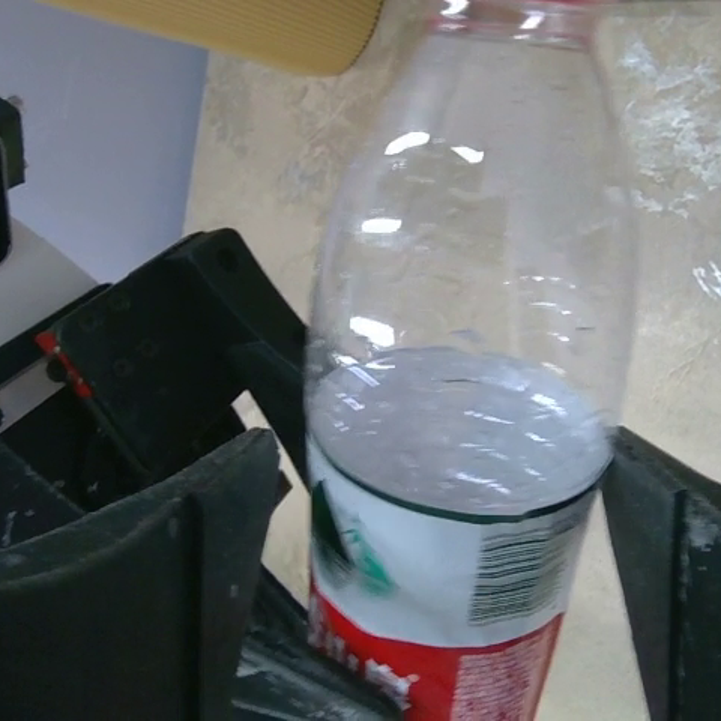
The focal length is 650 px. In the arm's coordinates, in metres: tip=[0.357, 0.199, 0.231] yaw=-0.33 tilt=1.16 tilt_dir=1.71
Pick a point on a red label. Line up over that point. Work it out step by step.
Red label: at (451, 684)
Going straight down, the gripper lands at: (436, 438)
Offset right in the image ~ 0.010 m
Offset up in the image ~ -0.051 m
Image right, in the arm's axes = (cos(yaw), sin(yaw)) = (cos(-0.33), sin(-0.33)) = (0.946, -0.324)
Image up, in the arm's axes = (-sin(yaw), cos(yaw)) = (0.324, 0.946)
Move = offset right * image right + offset up * image up = 0.010 * (0.946, -0.324) + (-0.051) * (0.324, 0.946) = (-0.007, -0.051) m
Target = tip + move = (0.357, 0.199) + (-0.007, -0.051) = (0.350, 0.148) m
Distance to move = sqrt((-0.007)**2 + (-0.051)**2) = 0.051 m
Lined up to begin with (within 0.02 m)? 0.051 >= 0.02, so no
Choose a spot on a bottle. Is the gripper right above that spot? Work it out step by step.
Bottle: at (469, 376)
Going straight down, the gripper lands at: (436, 438)
Offset right in the image ~ 0.022 m
Offset up in the image ~ 0.013 m
Image right, in the arm's axes = (cos(yaw), sin(yaw)) = (cos(-0.33), sin(-0.33)) = (0.946, -0.324)
Image up, in the arm's axes = (-sin(yaw), cos(yaw)) = (0.324, 0.946)
Move = offset right * image right + offset up * image up = 0.022 * (0.946, -0.324) + 0.013 * (0.324, 0.946) = (0.025, 0.005) m
Target = tip + move = (0.357, 0.199) + (0.025, 0.005) = (0.382, 0.204) m
Distance to move = sqrt(0.025**2 + 0.005**2) = 0.025 m
Lined up (within 0.02 m)? 0.025 >= 0.02, so no
